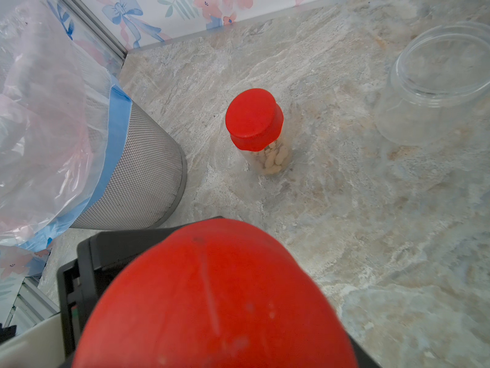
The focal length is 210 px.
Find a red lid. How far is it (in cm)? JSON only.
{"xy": [253, 113], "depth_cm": 25.2}
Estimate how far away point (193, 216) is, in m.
0.401
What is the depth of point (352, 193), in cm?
29.5
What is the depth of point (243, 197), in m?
0.366
